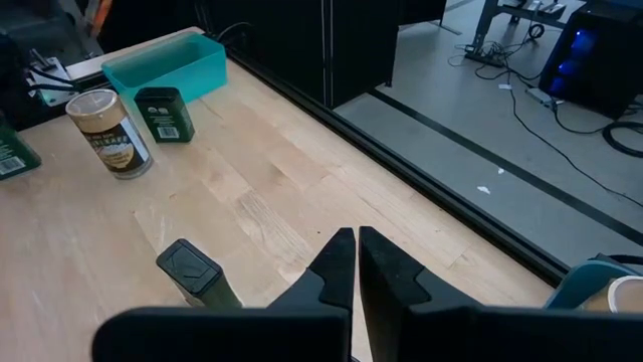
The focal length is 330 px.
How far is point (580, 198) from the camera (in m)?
1.445
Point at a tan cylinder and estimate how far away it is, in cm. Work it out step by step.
Pixel: (94, 109)
Endpoints: (93, 146), (130, 119)
Size in the image = sqrt((130 - 93)^2 + (146 - 119)^2) = 46 px
True size ≈ 5.7 cm
Depth = focal length * true size / size in the image = 330 * 5.7 / 46 = 40.9 cm
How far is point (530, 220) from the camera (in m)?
1.363
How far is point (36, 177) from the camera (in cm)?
46.4
